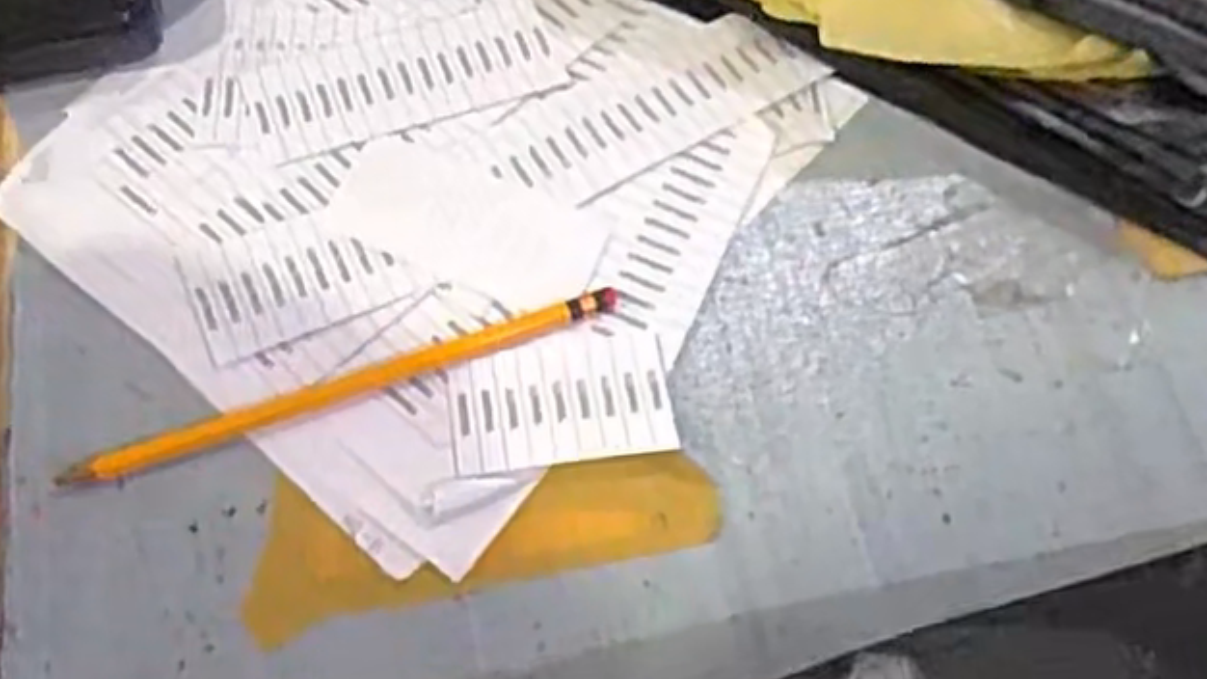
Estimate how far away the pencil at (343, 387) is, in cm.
40.5
